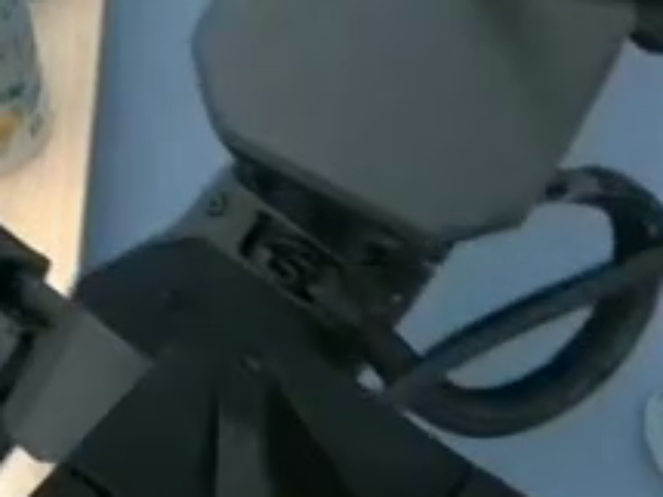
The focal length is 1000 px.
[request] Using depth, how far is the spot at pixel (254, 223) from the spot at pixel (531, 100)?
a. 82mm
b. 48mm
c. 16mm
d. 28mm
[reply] a.
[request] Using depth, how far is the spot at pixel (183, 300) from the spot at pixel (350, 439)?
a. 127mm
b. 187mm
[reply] a.
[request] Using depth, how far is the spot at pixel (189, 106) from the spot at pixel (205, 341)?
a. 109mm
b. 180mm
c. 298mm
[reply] c.
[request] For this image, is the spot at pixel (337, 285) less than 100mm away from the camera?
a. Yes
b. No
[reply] b.
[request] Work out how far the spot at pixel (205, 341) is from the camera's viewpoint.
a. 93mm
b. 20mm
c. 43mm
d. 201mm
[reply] d.
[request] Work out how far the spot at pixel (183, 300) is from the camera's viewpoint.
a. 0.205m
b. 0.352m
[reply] a.
